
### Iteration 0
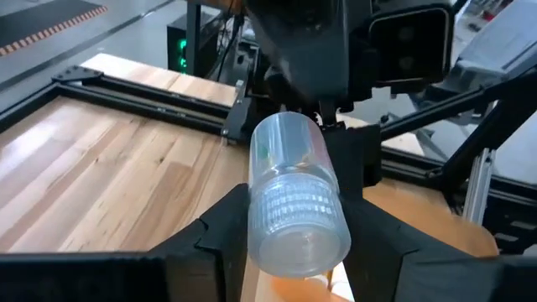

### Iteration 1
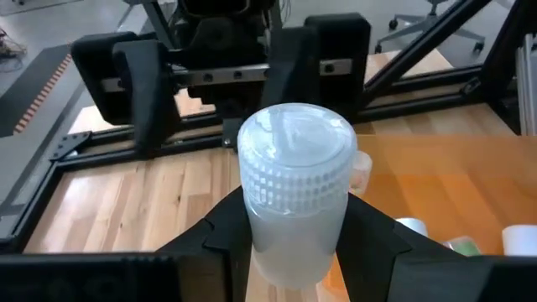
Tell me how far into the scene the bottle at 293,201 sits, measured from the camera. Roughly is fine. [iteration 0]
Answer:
I'd say 84 mm.
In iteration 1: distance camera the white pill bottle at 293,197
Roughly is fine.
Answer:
Estimated at 71 mm.
